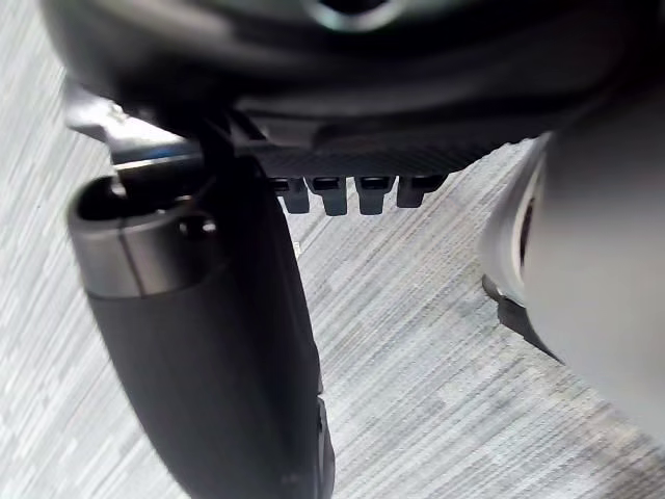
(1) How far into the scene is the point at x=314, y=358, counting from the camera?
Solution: The depth is 3.2 inches.
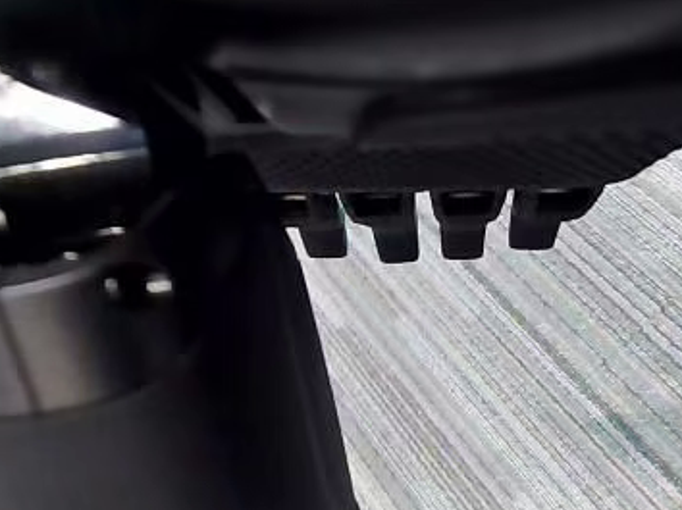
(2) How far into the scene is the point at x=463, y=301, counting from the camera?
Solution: The depth is 26.5 inches.
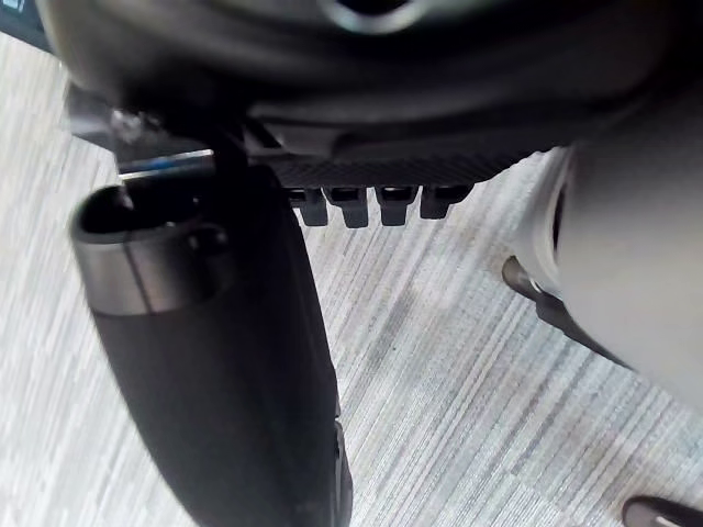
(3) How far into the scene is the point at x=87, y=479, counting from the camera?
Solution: The depth is 46.2 inches.
